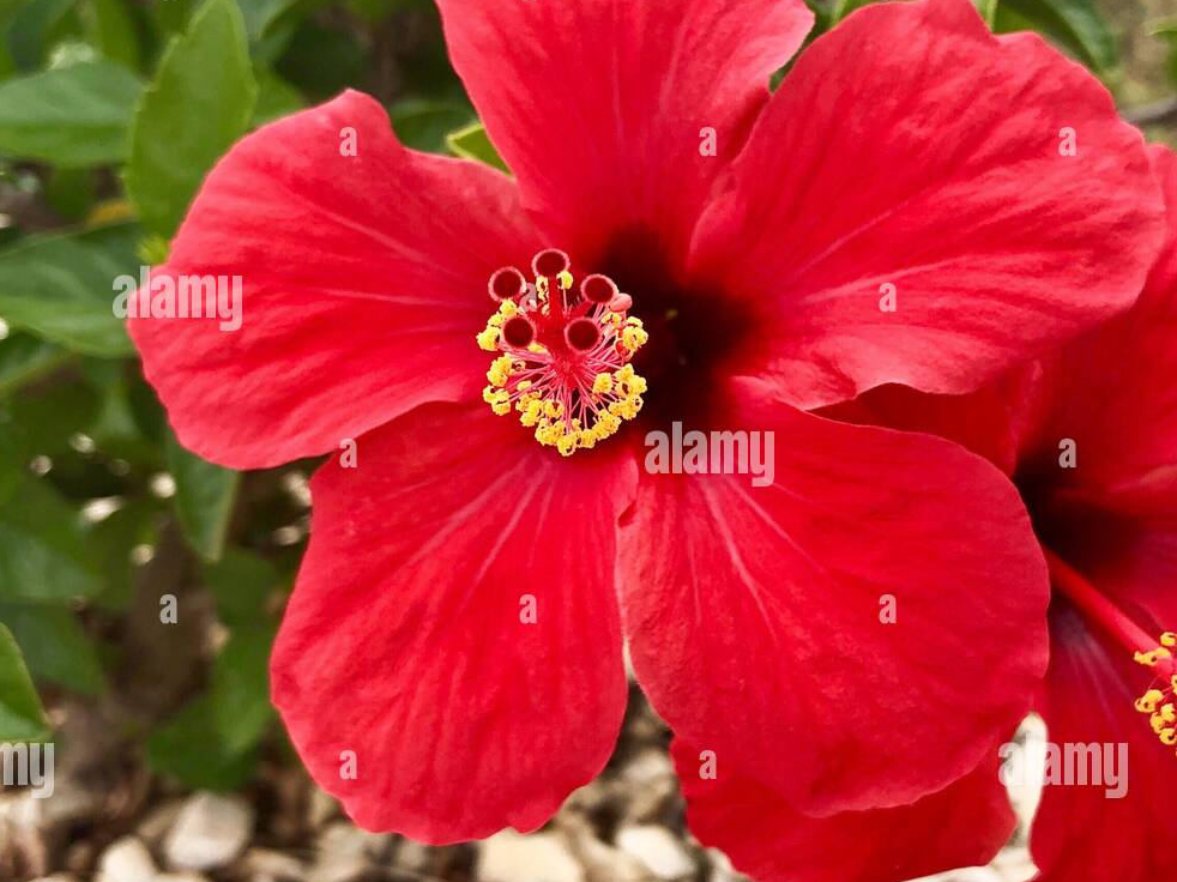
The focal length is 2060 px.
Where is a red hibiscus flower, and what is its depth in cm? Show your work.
Location: (649, 361)
Edge pixels: (374, 827), (899, 2)
Span in the image = √((899 − 374)² + (827 − 2)²) = 978 px
True span ≈ 12.8 cm
Depth = focal length × true span / span in the image = 2060 × 12.8 / 978 = 27.0 cm
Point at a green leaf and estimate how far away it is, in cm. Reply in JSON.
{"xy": [189, 114], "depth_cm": 33.0}
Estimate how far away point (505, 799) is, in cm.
26.7
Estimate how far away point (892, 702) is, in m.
0.257
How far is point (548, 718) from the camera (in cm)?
26.7
